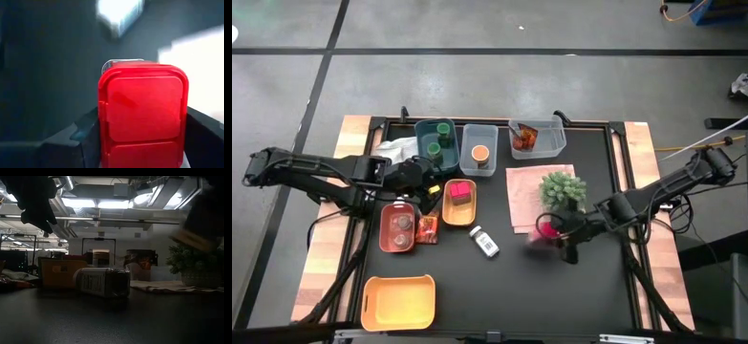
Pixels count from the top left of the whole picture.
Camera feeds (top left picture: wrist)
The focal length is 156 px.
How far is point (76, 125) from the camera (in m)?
0.073
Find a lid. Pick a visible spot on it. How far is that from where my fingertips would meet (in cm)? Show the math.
Where the fingertips would meet: at (140, 111), depth ~ 10.9 cm
Lid: at (142, 71), depth ~ 7.6 cm
Forward = object depth - fingertip depth = 7.6 - 10.9 = -3.3 cm
Right of the fingertips ~ -0.2 cm
Down from the fingertips ~ -2.5 cm
Distance = sqrt(forward**2 + right**2 + down**2) = sqrt((-3.3)**2 + (-0.2)**2 + (-2.5)**2) = 4.1 cm
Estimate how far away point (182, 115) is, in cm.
8.2
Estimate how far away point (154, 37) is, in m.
0.264
